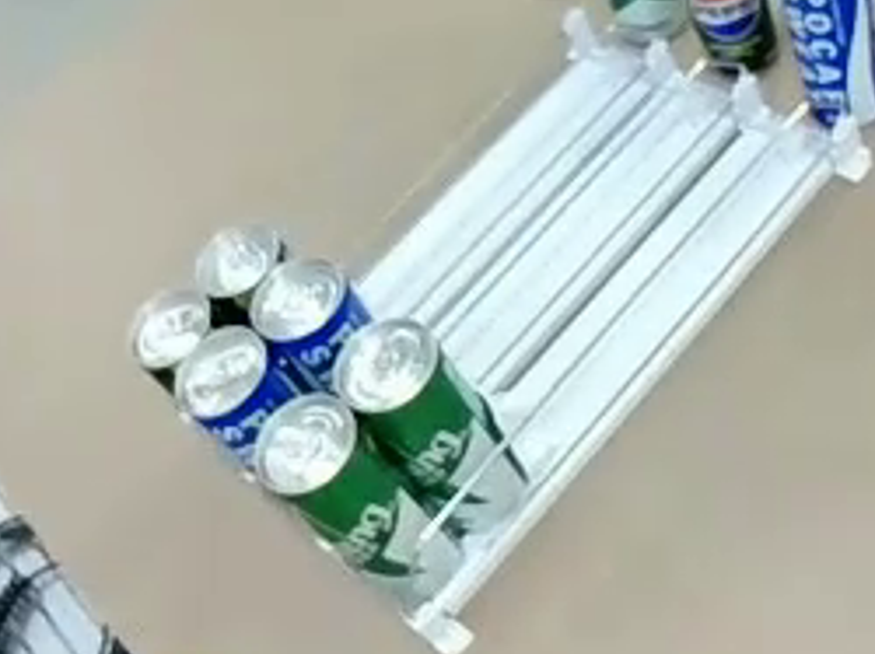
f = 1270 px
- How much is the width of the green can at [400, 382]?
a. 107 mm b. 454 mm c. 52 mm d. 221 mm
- c.
